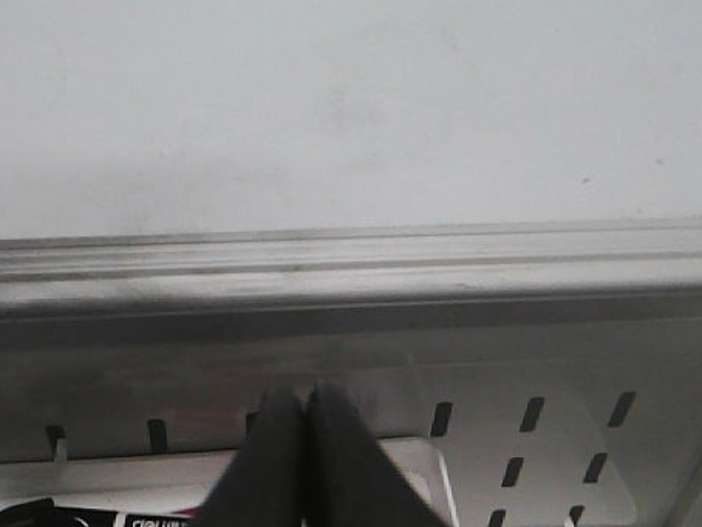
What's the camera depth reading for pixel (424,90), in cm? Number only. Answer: 21.1
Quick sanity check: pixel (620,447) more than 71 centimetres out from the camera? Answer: No.
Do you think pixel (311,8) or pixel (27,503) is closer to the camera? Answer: pixel (311,8)
